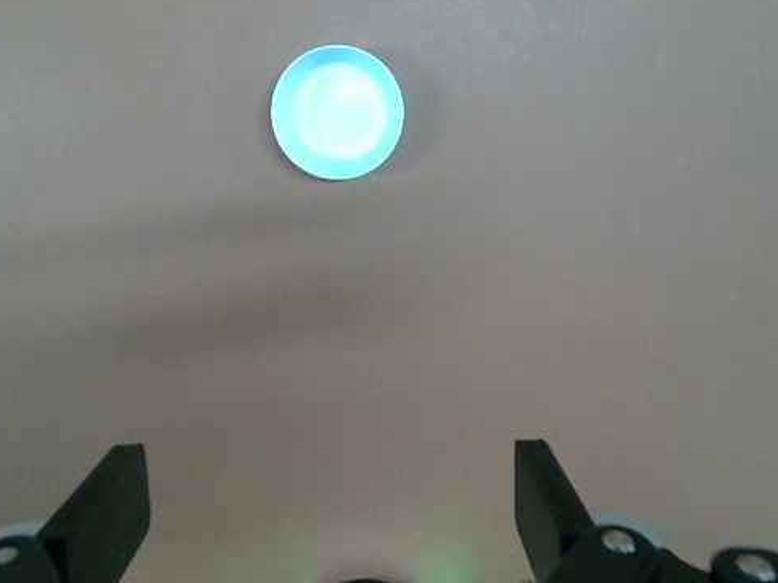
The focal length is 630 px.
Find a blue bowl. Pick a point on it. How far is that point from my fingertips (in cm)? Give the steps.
Where the fingertips would meet: pixel (331, 451), depth ≈ 16.4 cm
Blue bowl: pixel (337, 113), depth ≈ 60.0 cm
Forward = object depth − fingertip depth = 60.0 − 16.4 = 43.6 cm
Right of the fingertips ≈ -2.3 cm
Down from the fingertips ≈ -16.7 cm
Total distance = √(forward² + right² + down²) = √(43.6² + (-2.3)² + (-16.7)²) = 46.7 cm
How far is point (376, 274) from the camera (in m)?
0.638
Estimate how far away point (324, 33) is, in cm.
59.3
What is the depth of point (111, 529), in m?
0.129
